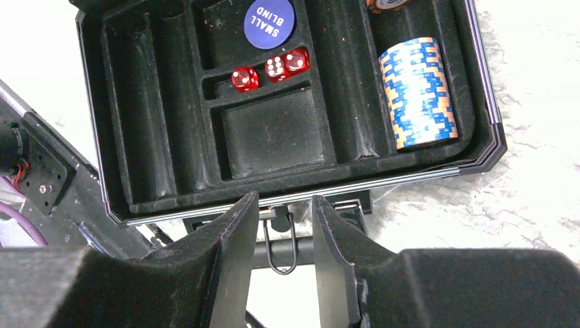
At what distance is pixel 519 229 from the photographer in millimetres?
213

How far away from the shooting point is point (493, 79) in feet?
0.708

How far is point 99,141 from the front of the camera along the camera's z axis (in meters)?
0.275

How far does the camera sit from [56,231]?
36.0 cm

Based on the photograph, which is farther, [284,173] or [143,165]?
[143,165]

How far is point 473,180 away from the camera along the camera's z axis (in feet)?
0.726

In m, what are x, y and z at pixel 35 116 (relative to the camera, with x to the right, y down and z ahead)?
(-0.332, -0.059, 0.374)

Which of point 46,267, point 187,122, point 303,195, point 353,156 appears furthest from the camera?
point 187,122

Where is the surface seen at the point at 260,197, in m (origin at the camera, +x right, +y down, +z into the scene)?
(-0.027, 0.027, 0.230)

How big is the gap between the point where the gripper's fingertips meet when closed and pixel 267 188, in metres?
0.084

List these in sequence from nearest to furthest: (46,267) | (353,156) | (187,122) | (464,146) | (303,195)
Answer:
(46,267)
(464,146)
(303,195)
(353,156)
(187,122)

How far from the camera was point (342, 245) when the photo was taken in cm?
8.1

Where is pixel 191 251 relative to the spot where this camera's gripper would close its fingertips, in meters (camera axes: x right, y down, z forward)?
(-0.021, 0.004, -0.073)

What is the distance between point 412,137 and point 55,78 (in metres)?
0.419

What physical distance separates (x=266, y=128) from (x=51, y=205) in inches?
11.66

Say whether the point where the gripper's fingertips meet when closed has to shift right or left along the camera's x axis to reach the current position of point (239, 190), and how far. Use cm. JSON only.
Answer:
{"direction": "left", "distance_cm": 4.0}

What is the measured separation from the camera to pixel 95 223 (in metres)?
0.344

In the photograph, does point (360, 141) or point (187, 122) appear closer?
point (360, 141)

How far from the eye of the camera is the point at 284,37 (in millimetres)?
251

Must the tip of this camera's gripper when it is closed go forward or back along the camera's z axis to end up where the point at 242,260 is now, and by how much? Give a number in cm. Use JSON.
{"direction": "back", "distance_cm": 4.5}

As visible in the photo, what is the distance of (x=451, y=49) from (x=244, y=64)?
0.163m

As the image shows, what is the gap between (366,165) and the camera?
20.7cm

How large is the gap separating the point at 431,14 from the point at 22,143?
46.3cm

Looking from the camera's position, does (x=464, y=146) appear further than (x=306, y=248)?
No

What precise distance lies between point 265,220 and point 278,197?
0.143 feet

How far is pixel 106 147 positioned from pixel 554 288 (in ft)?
1.061

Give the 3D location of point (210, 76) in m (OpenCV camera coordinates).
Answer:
(-0.077, -0.078, 0.268)
